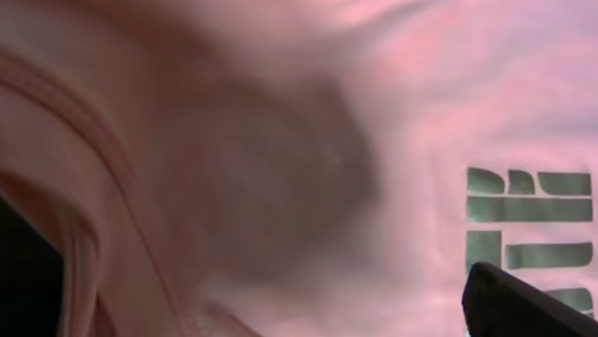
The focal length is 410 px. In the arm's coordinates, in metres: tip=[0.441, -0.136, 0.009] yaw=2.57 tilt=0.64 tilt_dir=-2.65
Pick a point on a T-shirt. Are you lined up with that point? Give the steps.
T-shirt: pixel (298, 109)
Spot straight below the gripper: (237, 268)
Error right in the image ≈ 0.017 m
Error up in the image ≈ 0.045 m
Image right, in the arm's axes = (cos(yaw), sin(yaw)) = (cos(2.57), sin(2.57)) = (-0.841, 0.541)
Image up, in the arm's axes = (-sin(yaw), cos(yaw)) = (-0.541, -0.841)
Move = error right × image right + error up × image up = 0.017 × (-0.841, 0.541) + 0.045 × (-0.541, -0.841) = (-0.039, -0.029) m
Goal = tip + move = (0.441, -0.136) + (-0.039, -0.029) = (0.402, -0.165) m
Distance to move = √((-0.039)² + (-0.029)²) = 0.049 m
Lined up (within 0.02 m)? 0.049 ≥ 0.02, so no
